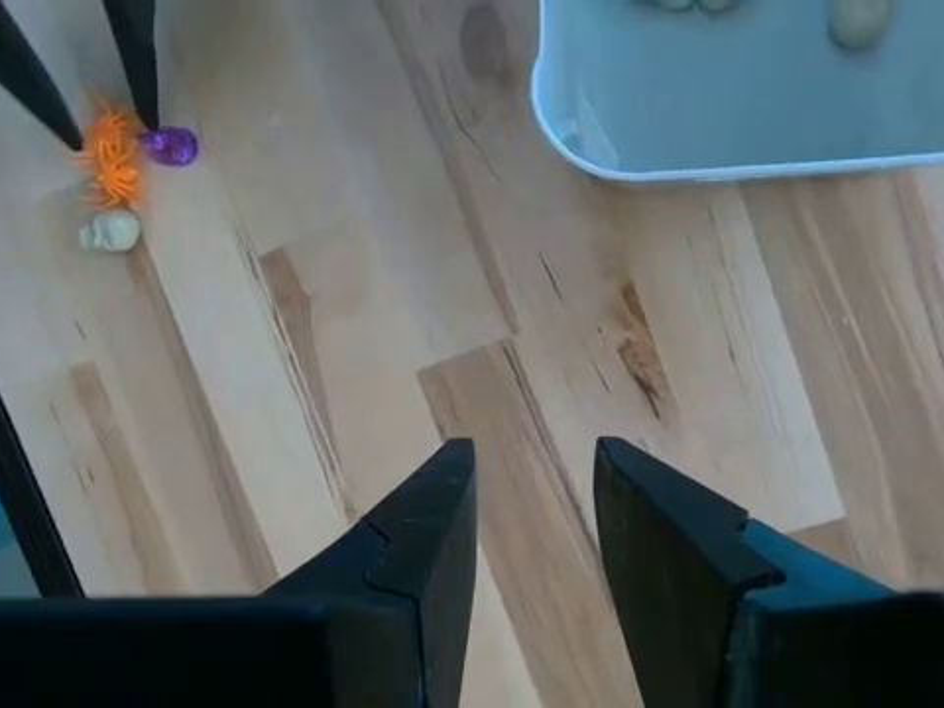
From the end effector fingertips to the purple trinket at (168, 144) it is 21.9 cm.
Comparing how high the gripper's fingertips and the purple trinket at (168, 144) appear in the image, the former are lower.
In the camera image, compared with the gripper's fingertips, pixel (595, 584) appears lower.
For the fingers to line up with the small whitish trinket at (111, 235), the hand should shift 15.6 cm left.
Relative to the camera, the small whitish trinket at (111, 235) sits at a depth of 24.7 cm.
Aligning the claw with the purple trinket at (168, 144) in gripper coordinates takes 13.5 cm left and 4.6 cm up.
